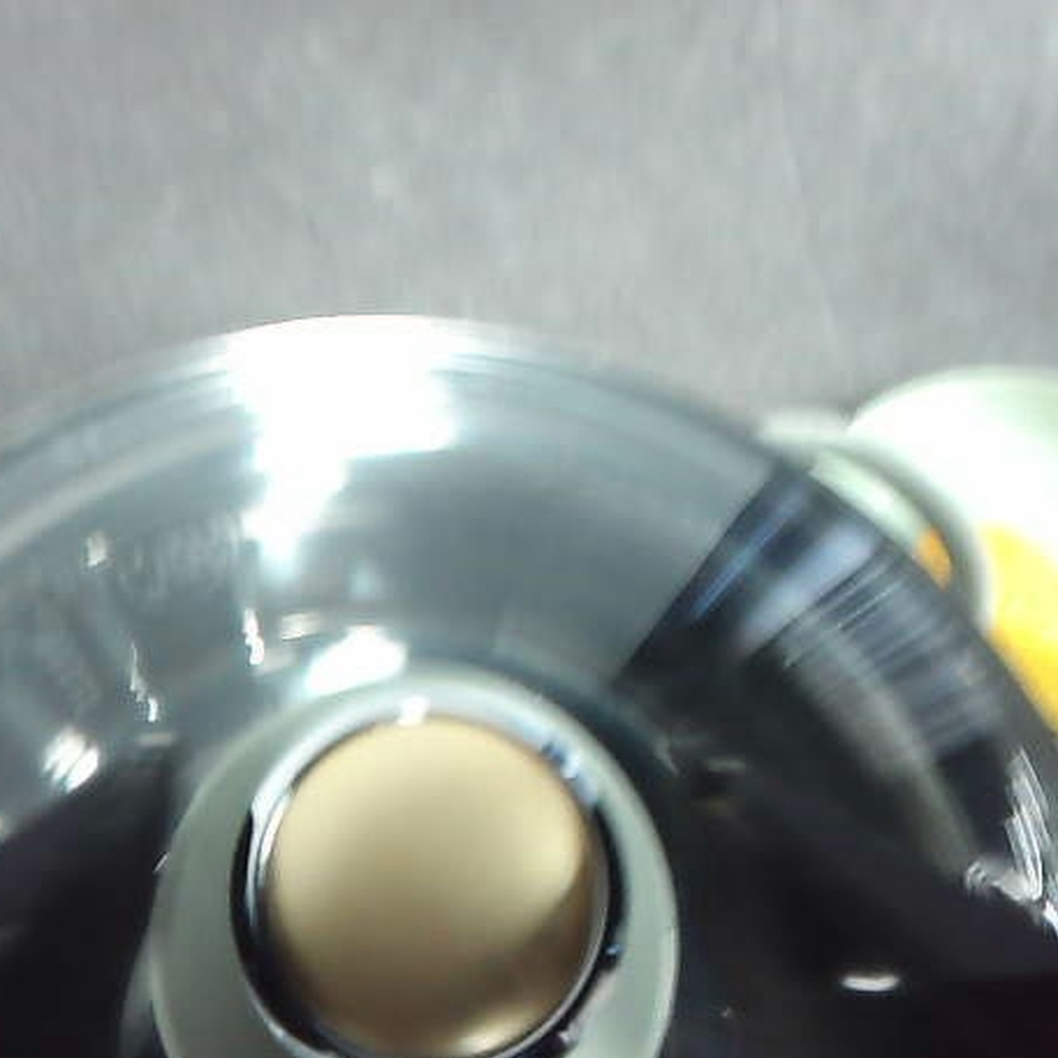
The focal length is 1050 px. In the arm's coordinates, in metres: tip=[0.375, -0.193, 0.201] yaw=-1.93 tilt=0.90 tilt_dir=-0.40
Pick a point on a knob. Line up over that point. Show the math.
Knob: at (424, 890)
Spot straight below the gripper: (428, 769)
Gap right in the image ≈ -0.001 m
Gap up in the image ≈ -0.015 m
Image right, in the arm's axes = (cos(yaw), sin(yaw)) = (cos(-1.93), sin(-1.93)) = (-0.352, -0.936)
Image up, in the arm's axes = (-sin(yaw), cos(yaw)) = (0.936, -0.352)
Move = gap right * image right + gap up * image up = -0.001 * (-0.352, -0.936) + (-0.015) * (0.936, -0.352) = (-0.014, 0.006) m
Target = tip + move = (0.375, -0.193) + (-0.014, 0.006) = (0.361, -0.187) m
Distance to move = sqrt((-0.014)^2 + 0.006^2) = 0.015 m
Already lined up (within 0.02 m)? 0.015 < 0.02, so yes
